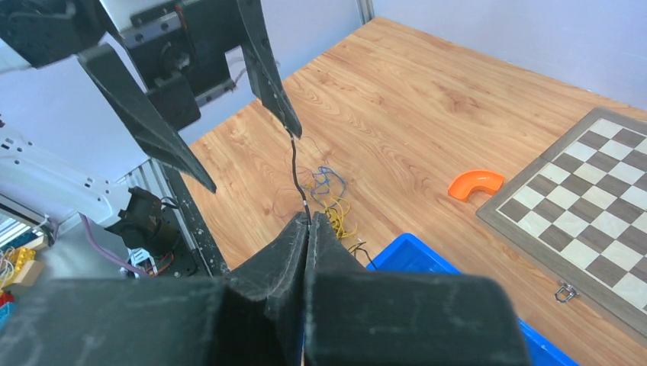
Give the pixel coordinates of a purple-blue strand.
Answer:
(328, 180)

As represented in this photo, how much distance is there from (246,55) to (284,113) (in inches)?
2.34

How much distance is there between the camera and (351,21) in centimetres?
96.1

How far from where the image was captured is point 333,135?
71.5 cm

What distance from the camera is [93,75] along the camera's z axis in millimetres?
206

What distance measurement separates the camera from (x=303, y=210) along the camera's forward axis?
622 mm

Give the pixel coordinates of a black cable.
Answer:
(294,168)

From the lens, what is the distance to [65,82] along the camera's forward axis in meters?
0.671

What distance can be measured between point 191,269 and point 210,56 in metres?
0.458

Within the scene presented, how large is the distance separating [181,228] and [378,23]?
2.475 ft

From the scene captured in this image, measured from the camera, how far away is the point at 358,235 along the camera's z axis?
21.94 inches

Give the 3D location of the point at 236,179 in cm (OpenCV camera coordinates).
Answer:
(-18.4, -0.4, 72.5)

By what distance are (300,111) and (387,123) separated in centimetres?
22.1

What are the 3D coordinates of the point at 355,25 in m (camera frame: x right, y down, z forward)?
(0.105, -0.466, 0.976)

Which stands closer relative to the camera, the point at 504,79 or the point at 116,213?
the point at 116,213

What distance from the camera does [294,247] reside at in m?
0.099

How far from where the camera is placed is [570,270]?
41.2cm

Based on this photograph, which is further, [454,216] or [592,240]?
[454,216]

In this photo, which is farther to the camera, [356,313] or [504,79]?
[504,79]
